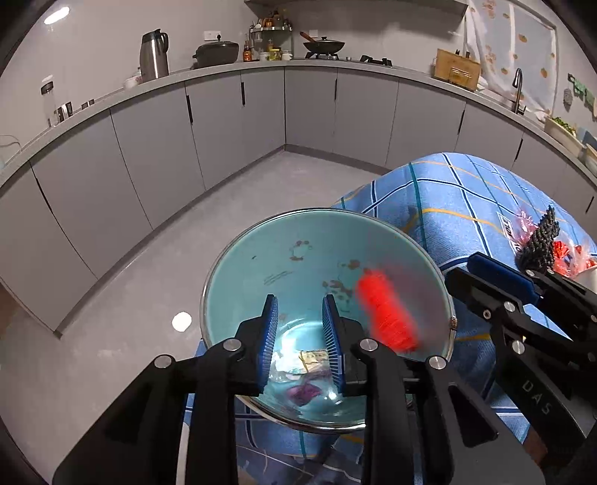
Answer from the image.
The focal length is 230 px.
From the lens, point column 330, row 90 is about 1.27 meters away.
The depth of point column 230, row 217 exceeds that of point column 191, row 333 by 0.46 meters.
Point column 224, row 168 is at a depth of 1.29 meters.
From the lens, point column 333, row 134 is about 1.49 meters away.
